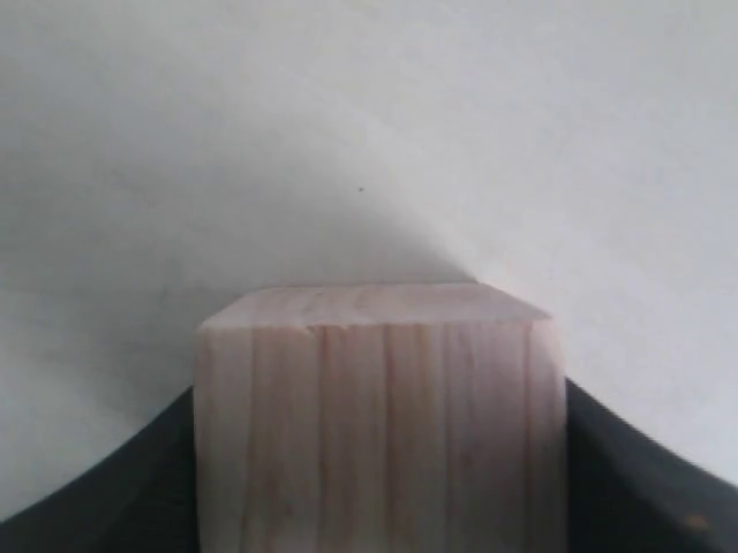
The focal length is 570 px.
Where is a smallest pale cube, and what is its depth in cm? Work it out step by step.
Location: (381, 419)
Opposite edges: (195, 418), (564, 418)
Size in pixels = 564 - 195 = 369 px
True size ≈ 5.6 cm
Distance = focal length · true size / size in pixels = 570 · 5.6 / 369 = 8.7 cm
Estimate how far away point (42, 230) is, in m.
0.150
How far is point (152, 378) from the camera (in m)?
0.152
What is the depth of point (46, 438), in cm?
15.3
